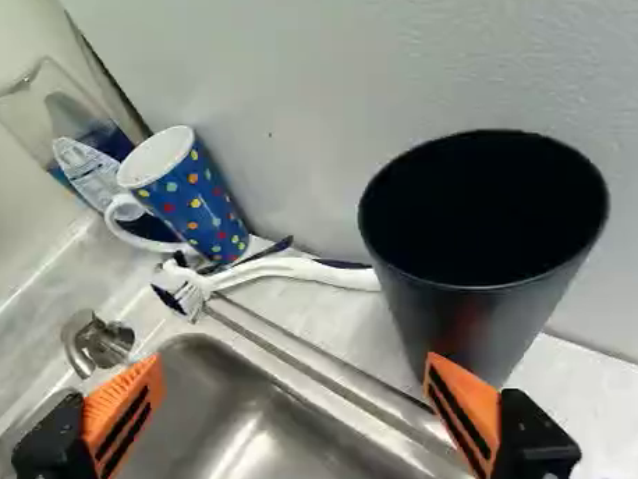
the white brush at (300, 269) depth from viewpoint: 34.2 cm
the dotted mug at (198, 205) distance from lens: 33.7 cm
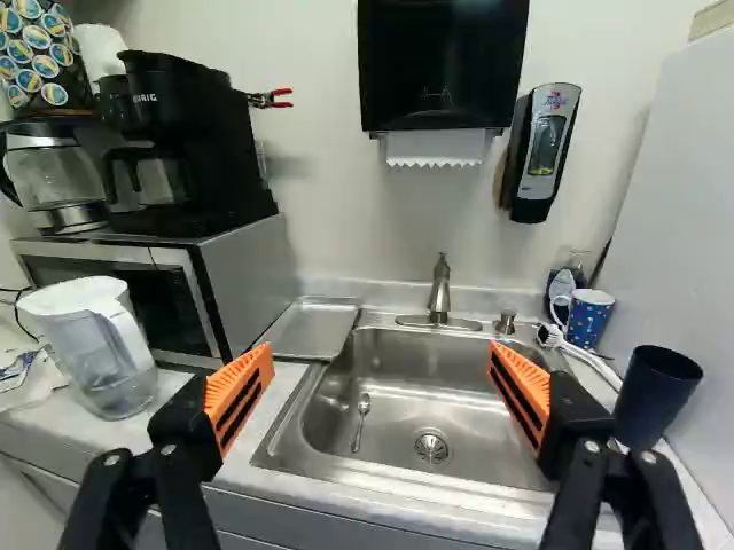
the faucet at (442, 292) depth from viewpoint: 76.9 cm
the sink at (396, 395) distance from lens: 83.8 cm
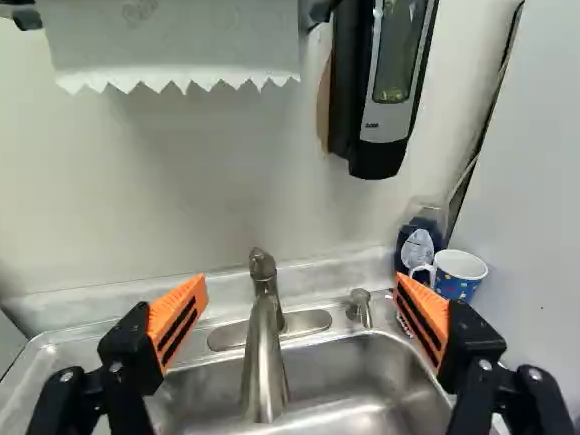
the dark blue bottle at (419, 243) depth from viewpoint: 48.8 cm
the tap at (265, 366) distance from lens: 24.1 cm
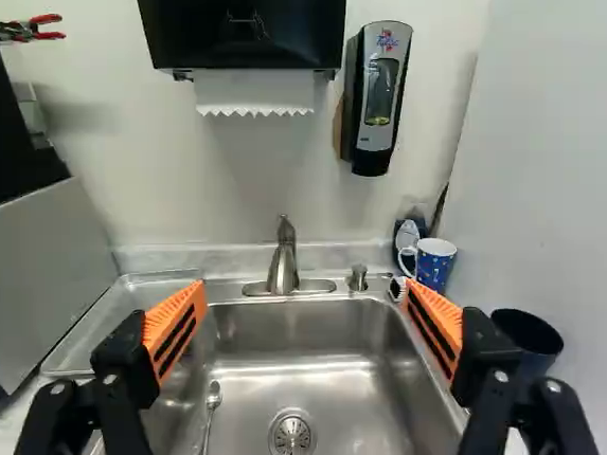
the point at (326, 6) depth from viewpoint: 35.5 cm
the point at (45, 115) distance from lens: 57.4 cm
